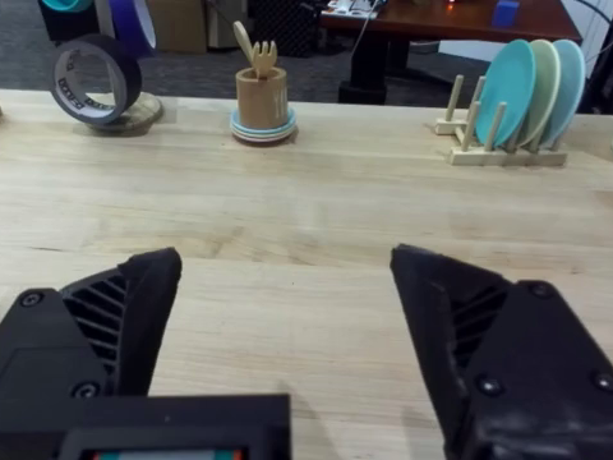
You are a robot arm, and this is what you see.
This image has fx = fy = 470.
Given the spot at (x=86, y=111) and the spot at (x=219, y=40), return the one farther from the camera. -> the spot at (x=219, y=40)
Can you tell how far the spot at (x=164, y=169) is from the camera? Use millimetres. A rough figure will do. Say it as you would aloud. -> five hundred five millimetres
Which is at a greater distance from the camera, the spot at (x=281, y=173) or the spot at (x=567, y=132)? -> the spot at (x=567, y=132)
